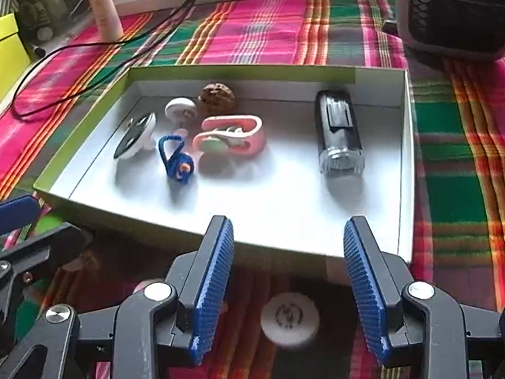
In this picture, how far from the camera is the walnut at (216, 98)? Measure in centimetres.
25.1
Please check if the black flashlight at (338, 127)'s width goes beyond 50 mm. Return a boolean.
false
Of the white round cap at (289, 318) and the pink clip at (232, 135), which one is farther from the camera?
pink clip
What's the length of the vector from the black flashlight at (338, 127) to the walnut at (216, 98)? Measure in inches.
3.7
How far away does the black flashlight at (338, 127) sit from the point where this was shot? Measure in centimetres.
21.5
